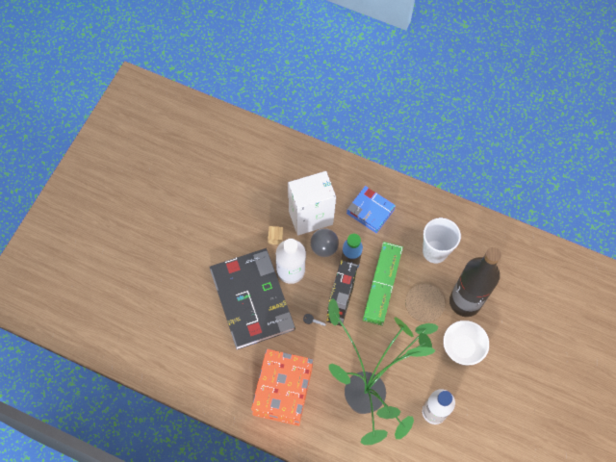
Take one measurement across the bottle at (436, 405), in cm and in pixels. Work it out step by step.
Real span ~ 5.0 cm
Opposite edges: (428, 398), (447, 415)
Span in pixels = sqrt((447 - 428)**2 + (415 - 398)**2) = 25 px
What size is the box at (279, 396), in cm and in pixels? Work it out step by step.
Real span ~ 14.1 cm
Opposite edges: (274, 420), (289, 354)
Span in pixels = sqrt((289 - 274)**2 + (420 - 354)**2) = 68 px
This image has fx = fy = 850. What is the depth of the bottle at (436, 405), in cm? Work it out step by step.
Depth = focal length * real span / span in pixels = 850 * 5.0 / 25 = 170.0 cm
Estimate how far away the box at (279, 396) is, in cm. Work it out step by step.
Depth = focal length * real span / span in pixels = 850 * 14.1 / 68 = 176.2 cm
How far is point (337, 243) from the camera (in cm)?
196.3
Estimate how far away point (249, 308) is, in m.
1.927
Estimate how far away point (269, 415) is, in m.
1.811
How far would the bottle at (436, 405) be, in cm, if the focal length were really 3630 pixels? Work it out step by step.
Depth = focal length * real span / span in pixels = 3630 * 5.0 / 25 = 726.0 cm
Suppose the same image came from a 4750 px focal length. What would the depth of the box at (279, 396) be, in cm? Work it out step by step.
Depth = focal length * real span / span in pixels = 4750 * 14.1 / 68 = 984.9 cm
